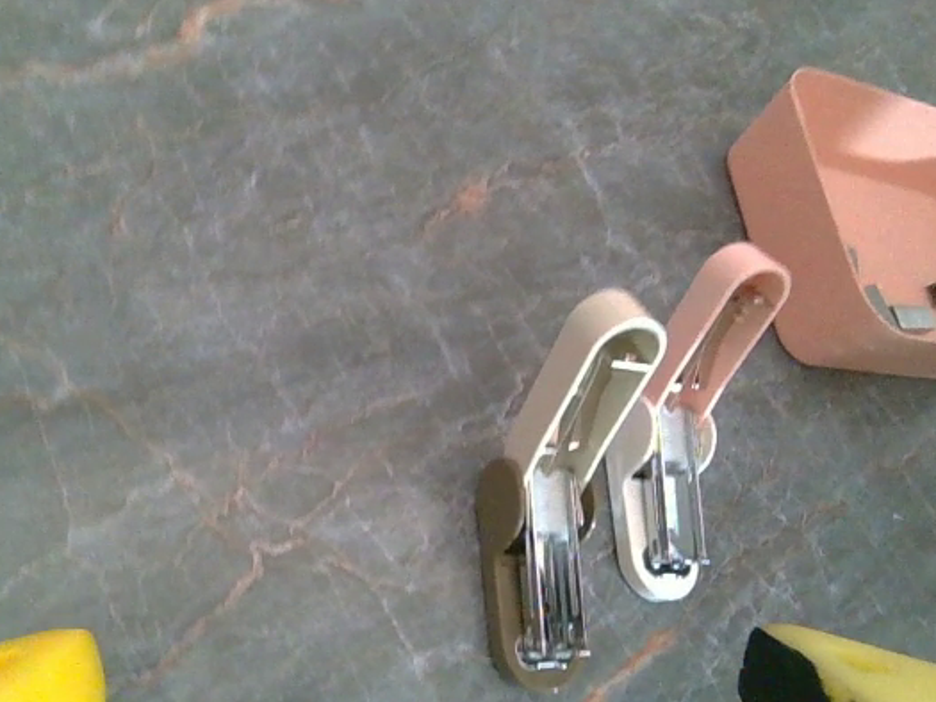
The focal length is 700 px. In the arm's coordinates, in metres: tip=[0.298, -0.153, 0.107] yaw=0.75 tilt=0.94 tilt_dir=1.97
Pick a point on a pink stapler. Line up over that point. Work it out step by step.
Pink stapler: pixel (683, 457)
Going straight down, the gripper lands at: (262, 684)
Error right in the picture ≈ 0.128 m
Error up in the picture ≈ 0.070 m
Picture right, in the arm's axes = (cos(yaw), sin(yaw)) = (cos(0.75), sin(0.75)) = (0.732, 0.682)
Picture up, in the arm's axes = (-sin(yaw), cos(yaw)) = (-0.682, 0.732)
Move = error right × picture right + error up × picture up = 0.128 × (0.732, 0.682) + 0.070 × (-0.682, 0.732) = (0.046, 0.139) m
Goal = tip + move = (0.298, -0.153) + (0.046, 0.139) = (0.344, -0.014) m
Length of the move = √(0.046² + 0.139²) = 0.146 m
Already lined up (within 0.02 m)? 0.146 ≥ 0.02, so no
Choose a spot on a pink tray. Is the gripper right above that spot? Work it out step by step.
Pink tray: pixel (794, 171)
Going straight down, the gripper lands at: (262, 684)
Error right in the picture ≈ 0.196 m
Error up in the picture ≈ 0.197 m
Picture right, in the arm's axes = (cos(yaw), sin(yaw)) = (cos(0.75), sin(0.75)) = (0.732, 0.682)
Picture up, in the arm's axes = (-sin(yaw), cos(yaw)) = (-0.682, 0.732)
Move = error right × picture right + error up × picture up = 0.196 × (0.732, 0.682) + 0.197 × (-0.682, 0.732) = (0.009, 0.278) m
Goal = tip + move = (0.298, -0.153) + (0.009, 0.278) = (0.307, 0.125) m
Length of the move = √(0.009² + 0.278²) = 0.278 m
Lined up (within 0.02 m)? 0.278 ≥ 0.02, so no
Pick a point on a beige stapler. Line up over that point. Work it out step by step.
Beige stapler: pixel (558, 510)
Going straight down, the gripper lands at: (262, 684)
Error right in the picture ≈ 0.078 m
Error up in the picture ≈ 0.048 m
Picture right, in the arm's axes = (cos(yaw), sin(yaw)) = (cos(0.75), sin(0.75)) = (0.732, 0.682)
Picture up, in the arm's axes = (-sin(yaw), cos(yaw)) = (-0.682, 0.732)
Move = error right × picture right + error up × picture up = 0.078 × (0.732, 0.682) + 0.048 × (-0.682, 0.732) = (0.024, 0.088) m
Goal = tip + move = (0.298, -0.153) + (0.024, 0.088) = (0.322, -0.065) m
Length of the move = √(0.024² + 0.088²) = 0.091 m
Already lined up (within 0.02 m)? 0.091 ≥ 0.02, so no
